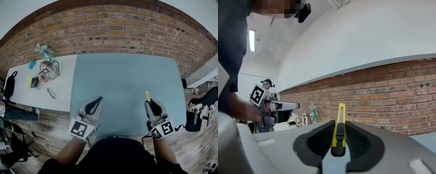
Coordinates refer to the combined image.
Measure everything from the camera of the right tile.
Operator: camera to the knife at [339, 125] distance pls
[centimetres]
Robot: 10.1 cm
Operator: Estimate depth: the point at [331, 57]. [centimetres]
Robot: 75.4 cm
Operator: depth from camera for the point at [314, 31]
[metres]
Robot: 1.190 m
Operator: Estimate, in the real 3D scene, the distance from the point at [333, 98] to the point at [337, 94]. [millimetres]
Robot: 75 mm
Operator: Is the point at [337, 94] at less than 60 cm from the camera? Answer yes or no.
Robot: no
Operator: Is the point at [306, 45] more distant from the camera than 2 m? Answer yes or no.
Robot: no
